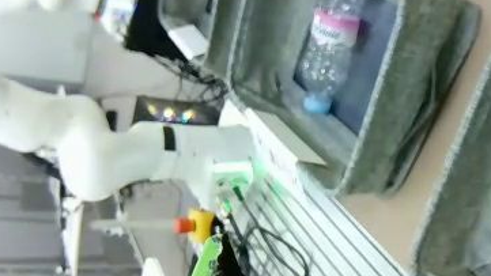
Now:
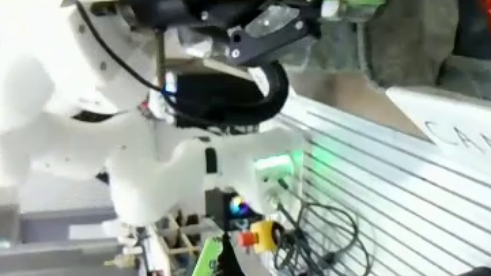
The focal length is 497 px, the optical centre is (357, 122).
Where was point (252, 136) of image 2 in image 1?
[213, 130]
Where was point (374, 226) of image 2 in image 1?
out of view
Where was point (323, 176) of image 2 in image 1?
[283, 203]
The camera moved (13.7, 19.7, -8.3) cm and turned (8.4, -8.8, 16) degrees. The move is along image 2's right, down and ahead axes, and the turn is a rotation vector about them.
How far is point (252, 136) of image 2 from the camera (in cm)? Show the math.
In image 1: (213, 130)
Lens distortion: small
Corrected for the turn = (213, 130) rotated by (-8.4, 8.8, -16) degrees = (308, 230)
Shift in y = 230 - 136 = 94 px
Pixels from centre = 230 - 122 = 108 px
Depth = (focal length × move down - pixels from centre × move ahead) / shift = (497 × 19.7 - 108 × (-8.3)) / 94 = (9790.9 - (-896.4)) / 94 = 10687.3 / 94 = 113.7 cm
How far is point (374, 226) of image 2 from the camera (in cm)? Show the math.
In image 1: out of view, so can't triangulate
Depth by eye ≈ 85.1 cm
